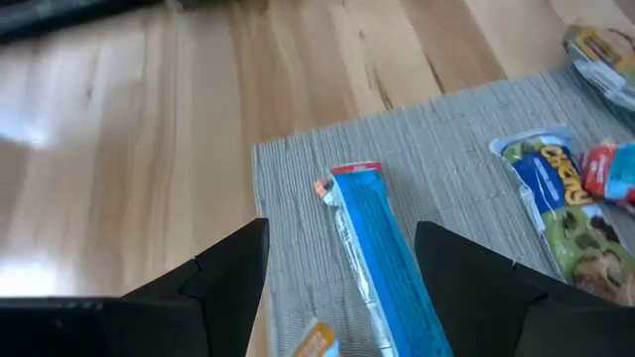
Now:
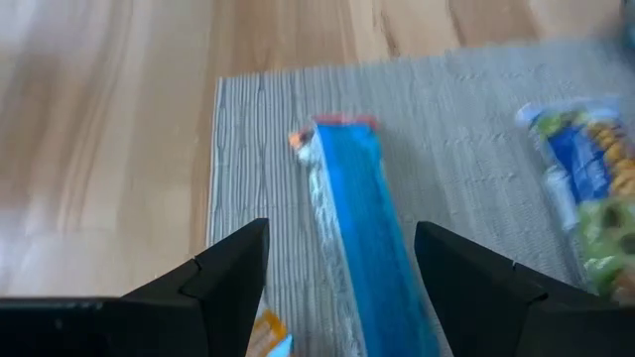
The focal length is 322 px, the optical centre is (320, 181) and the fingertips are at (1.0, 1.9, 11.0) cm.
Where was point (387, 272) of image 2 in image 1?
[403, 284]
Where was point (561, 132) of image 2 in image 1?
[522, 158]
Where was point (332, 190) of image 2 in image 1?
[355, 226]
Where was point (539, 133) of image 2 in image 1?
[507, 160]
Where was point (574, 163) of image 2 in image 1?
[538, 180]
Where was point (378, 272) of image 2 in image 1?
[396, 285]
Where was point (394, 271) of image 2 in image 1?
[408, 282]
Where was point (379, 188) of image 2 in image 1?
[388, 220]
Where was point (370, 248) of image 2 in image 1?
[387, 266]
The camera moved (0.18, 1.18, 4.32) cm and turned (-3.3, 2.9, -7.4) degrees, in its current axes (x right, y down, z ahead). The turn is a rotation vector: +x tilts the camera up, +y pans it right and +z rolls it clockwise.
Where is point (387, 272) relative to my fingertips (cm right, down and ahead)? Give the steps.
Same point in image 1: (403, 284)
Lens distortion: small, but the parallax is too slight for a reliable depth
Depth by eye ~ 12.3 cm
Right of the camera = (x - centre x) * depth / focal length = (387 - 320) * 12.3 / 322 = 2.6 cm
Down from the camera = (y - centre y) * depth / focal length = (272 - 181) * 12.3 / 322 = 3.5 cm
From the fingertips = (right, down, depth) - fingertips = (2.6, 3.5, 12.3) - (1.0, 1.9, 11.0) = (1.6, 1.6, 1.3) cm
Between the fingers? no
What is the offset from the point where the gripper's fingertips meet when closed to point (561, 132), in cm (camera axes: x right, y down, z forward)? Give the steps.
Same point in image 1: (522, 158)
Lens distortion: small
Corrected for the turn = (522, 158) rotated by (3.3, -2.9, 7.4) degrees = (503, 165)
Disparity in x = 503 - 561 = -58 px
Pixels from centre = 503 - 320 = 183 px
Depth = (focal length * move right - pixels from centre * move ahead) / disparity = (322 * 0.18 - 183 * 4.32) / (-58) = (57.96 - 790.56) / (-58) = -732.6 / (-58) = 12.6 cm
Right of the camera ~ 9.6 cm
Down from the camera ~ -1.9 cm
From the fingertips = (right, down, depth) - fingertips = (9.6, -1.9, 12.6) - (1.0, 1.9, 11.0) = (8.6, -3.8, 1.6) cm
Between the fingers? no
